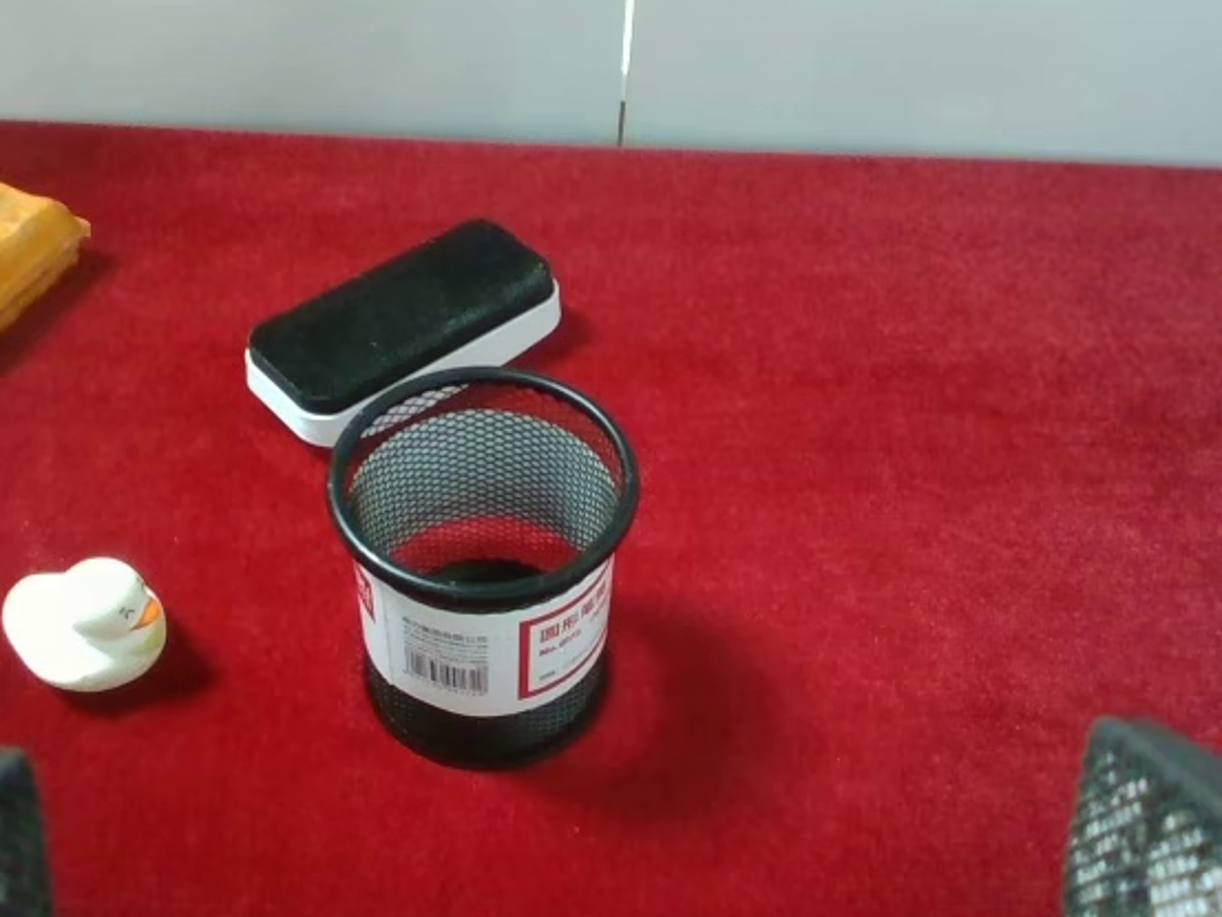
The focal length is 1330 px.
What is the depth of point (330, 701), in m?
0.44
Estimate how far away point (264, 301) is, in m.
0.58
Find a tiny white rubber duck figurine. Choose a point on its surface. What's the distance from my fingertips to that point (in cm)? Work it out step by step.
Where the fingertips would meet: at (564, 831), depth ≈ 12.0 cm
Tiny white rubber duck figurine: at (85, 626), depth ≈ 42.3 cm
Ahead = object depth - fingertip depth = 42.3 - 12.0 = 30.3 cm
Right of the fingertips ≈ -14.0 cm
Down from the fingertips ≈ 1.2 cm
Distance = sqrt(ahead^2 + right^2 + down^2) = sqrt(30.3^2 + (-14.0)^2 + 1.2^2) = 33.4 cm
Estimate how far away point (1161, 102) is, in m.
0.64
